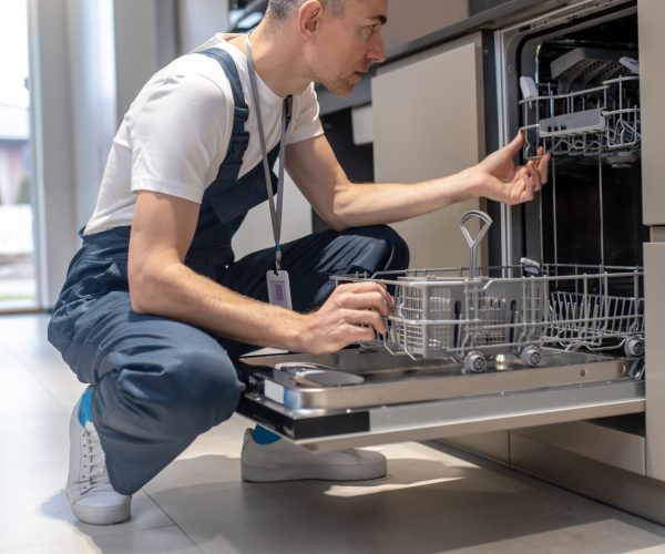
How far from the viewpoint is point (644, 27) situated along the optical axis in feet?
4.11

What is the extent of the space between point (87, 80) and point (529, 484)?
412 cm

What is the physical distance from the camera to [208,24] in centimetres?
389

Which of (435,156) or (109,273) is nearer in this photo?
(109,273)

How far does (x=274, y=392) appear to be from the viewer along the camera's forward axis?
1170 millimetres

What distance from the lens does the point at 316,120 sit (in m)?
1.77

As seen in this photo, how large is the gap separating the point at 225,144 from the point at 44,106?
4276mm

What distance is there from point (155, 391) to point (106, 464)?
0.23 meters

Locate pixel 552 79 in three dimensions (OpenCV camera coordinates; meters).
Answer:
(0.40, -0.36, 1.63)

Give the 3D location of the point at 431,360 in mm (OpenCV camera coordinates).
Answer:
(157, 132, 1425)

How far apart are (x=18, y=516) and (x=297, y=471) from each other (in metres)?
0.49

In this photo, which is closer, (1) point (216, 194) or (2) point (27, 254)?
(1) point (216, 194)

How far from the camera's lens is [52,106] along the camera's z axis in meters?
5.39

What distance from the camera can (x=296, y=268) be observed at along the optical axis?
67.3 inches

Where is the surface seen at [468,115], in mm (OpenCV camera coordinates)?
(257, -305, 1706)

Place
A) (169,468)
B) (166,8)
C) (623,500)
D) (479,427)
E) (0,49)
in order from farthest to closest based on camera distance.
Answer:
(0,49), (166,8), (169,468), (623,500), (479,427)

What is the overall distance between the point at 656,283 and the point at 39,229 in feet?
16.0

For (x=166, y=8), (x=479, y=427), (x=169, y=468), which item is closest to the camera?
(x=479, y=427)

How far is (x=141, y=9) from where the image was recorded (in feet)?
14.2

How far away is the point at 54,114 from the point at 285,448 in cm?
425

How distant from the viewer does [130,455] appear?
1314 millimetres

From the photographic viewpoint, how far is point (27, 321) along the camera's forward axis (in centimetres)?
489

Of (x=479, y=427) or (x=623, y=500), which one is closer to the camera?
(x=479, y=427)
